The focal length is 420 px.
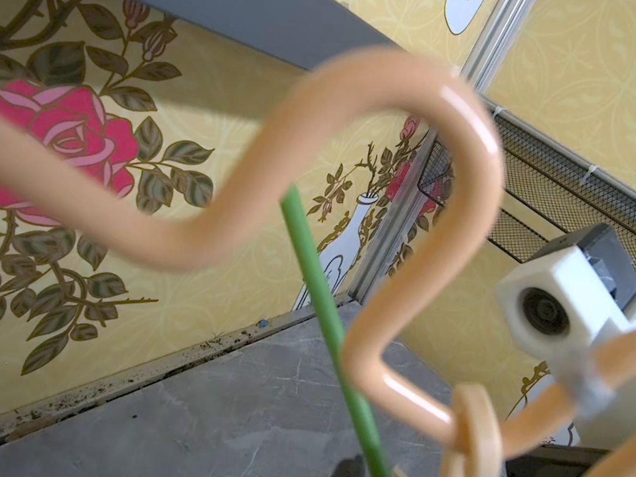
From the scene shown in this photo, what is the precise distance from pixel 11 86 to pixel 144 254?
28.9 centimetres

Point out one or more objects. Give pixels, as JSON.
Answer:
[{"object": "green stem", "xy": [316, 272]}]

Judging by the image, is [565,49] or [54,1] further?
[565,49]

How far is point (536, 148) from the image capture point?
0.607 m

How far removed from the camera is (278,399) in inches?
21.29

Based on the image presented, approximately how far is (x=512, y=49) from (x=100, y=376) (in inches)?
28.05

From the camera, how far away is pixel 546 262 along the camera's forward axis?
4.24 inches

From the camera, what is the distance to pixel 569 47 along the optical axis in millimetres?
598

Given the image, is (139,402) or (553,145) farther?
(553,145)

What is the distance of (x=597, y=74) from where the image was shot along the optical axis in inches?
22.67

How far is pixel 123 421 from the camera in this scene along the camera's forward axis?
451 millimetres

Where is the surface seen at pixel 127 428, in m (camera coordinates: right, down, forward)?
(-0.175, 0.172, 0.446)

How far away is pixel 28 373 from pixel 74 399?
0.045m

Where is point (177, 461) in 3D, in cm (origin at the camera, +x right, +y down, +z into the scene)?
(-12.8, 20.1, 43.5)

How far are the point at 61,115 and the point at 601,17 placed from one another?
68.6 cm

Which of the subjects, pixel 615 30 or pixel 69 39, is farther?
pixel 615 30

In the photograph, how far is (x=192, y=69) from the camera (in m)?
0.371

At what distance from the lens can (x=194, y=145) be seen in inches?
16.35
